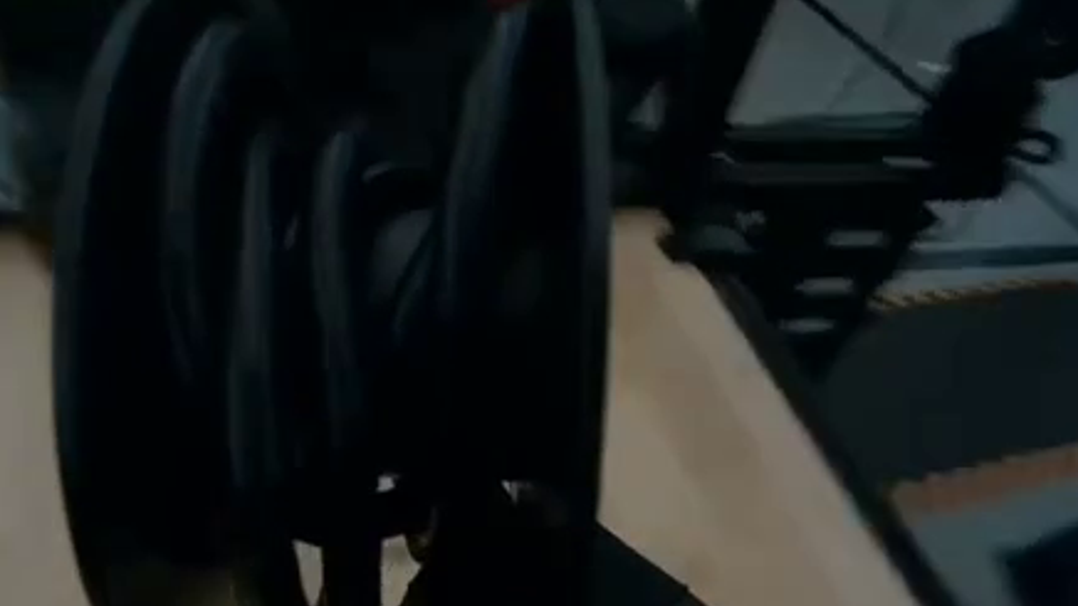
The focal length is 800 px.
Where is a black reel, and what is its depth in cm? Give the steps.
Pixel: (335, 300)
Edges: (57, 333), (606, 330)
Apparent size = √((606 - 57)² + (333 - 330)²) = 549 px
Physical size ≈ 5.7 cm
Distance from the camera = focal length × physical size / apparent size = 800 × 5.7 / 549 = 8.3 cm
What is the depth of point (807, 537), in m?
0.36
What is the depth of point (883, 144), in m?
0.57
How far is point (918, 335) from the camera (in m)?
1.61
